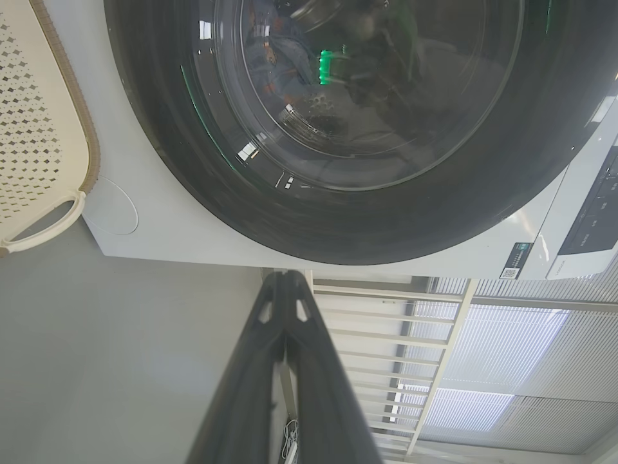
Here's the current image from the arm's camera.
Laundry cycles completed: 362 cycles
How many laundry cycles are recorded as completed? The record states that 362 cycles have been completed.
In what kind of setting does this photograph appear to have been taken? It appears to have been taken in a bright indoor laundry area.
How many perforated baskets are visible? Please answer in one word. One.
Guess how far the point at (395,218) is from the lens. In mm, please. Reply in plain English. The image puts the point at (395,218) at a depth of 372 millimeters.
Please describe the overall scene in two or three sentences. A white front-loading washing machine with a large, dark-rimmed round door fills the upper part of the view, and a cream perforated basket is at the left. Below it are a plain grey surface, a white barred structure and bright panels with fine lines. A dark gripper extends into the view from the bottom edge.
